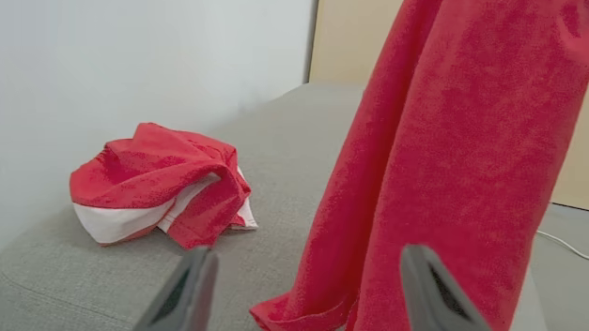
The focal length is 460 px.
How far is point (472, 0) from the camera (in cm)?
22.2
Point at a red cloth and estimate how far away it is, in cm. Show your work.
Position in the image: (445, 172)
Edge pixels: (368, 84), (556, 177)
Size in the image = √((556 - 368)² + (177 - 84)²) = 210 px
Real size ≈ 11.3 cm
Depth = focal length · real size / size in the image = 460 · 11.3 / 210 = 24.8 cm
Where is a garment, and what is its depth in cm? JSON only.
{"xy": [162, 181], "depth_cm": 43.1}
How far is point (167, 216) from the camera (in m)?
0.454
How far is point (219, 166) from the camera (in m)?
0.434
